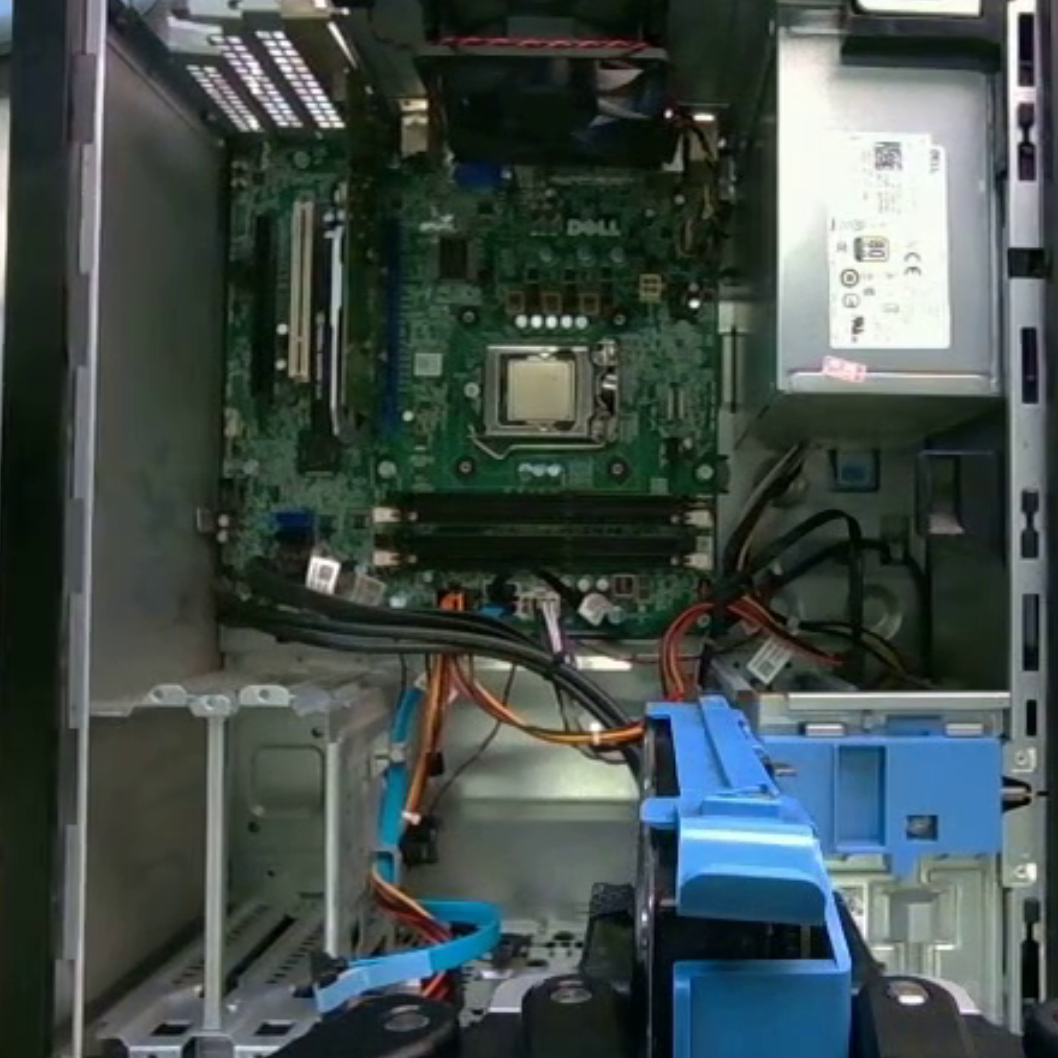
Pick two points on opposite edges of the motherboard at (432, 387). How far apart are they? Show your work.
Actual size ≈ 24.1 cm
Endpoints: (228, 379), (718, 399)
Size in the image = √((718 − 228)² + (399 − 379)²) = 490 px
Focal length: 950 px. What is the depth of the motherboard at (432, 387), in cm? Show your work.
Distance from the camera = focal length × actual size ÷ size in the image = 950 × 24.1 ÷ 490 = 46.7 cm
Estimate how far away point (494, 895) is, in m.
0.478
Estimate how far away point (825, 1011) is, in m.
0.110
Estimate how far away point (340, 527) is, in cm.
46.3
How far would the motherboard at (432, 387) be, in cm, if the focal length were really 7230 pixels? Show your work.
Distance from the camera = focal length × actual size ÷ size in the image = 7230 × 24.1 ÷ 490 = 355.6 cm
